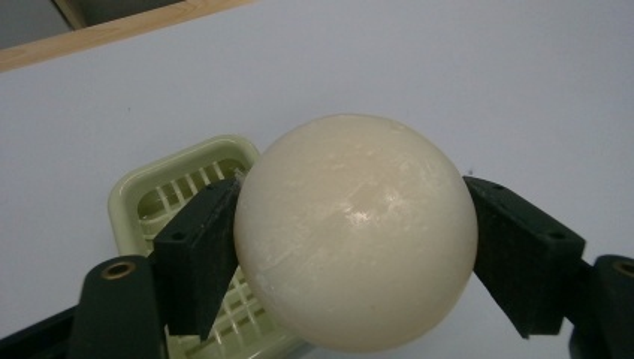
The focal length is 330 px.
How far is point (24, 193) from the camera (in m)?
0.209
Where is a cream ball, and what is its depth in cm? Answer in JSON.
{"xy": [355, 229], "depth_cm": 7.3}
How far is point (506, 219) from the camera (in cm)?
7.7
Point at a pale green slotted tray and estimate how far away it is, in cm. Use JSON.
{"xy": [153, 192], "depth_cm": 18.9}
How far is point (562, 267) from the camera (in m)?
0.066
